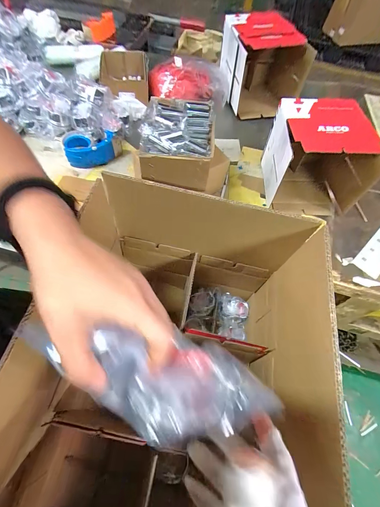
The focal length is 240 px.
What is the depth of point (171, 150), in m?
0.485
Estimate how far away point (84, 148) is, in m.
0.664
